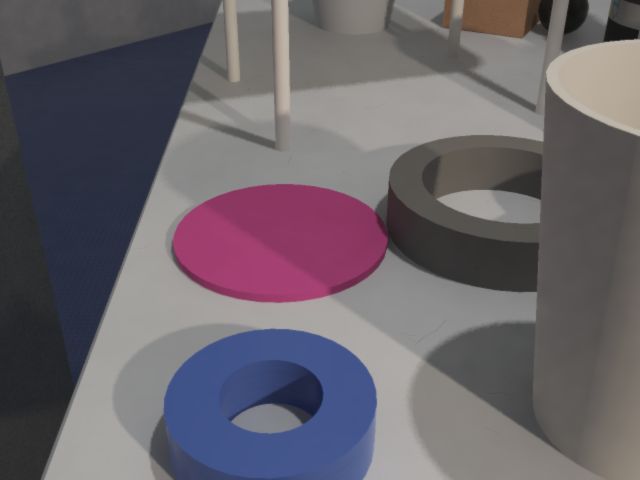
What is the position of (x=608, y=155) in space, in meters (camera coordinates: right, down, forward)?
(0.066, -0.019, 0.172)

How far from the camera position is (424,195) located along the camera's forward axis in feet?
1.076

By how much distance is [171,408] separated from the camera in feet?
0.730

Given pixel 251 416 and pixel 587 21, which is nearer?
pixel 251 416

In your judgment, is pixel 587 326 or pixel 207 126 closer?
pixel 587 326

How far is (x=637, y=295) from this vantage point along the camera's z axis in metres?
0.184

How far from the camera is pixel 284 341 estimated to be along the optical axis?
25.0 centimetres

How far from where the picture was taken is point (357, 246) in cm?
32.9

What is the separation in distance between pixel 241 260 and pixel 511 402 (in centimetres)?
12.8

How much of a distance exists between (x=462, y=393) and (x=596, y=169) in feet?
0.350

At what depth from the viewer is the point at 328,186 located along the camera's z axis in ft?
1.271

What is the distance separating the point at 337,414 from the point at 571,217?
88 millimetres

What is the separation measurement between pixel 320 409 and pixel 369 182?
0.189 m

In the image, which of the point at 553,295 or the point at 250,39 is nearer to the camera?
the point at 553,295

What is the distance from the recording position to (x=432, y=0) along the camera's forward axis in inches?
28.43

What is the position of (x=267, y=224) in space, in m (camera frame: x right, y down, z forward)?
(-0.024, -0.007, 0.346)

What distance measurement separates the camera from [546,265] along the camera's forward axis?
212mm
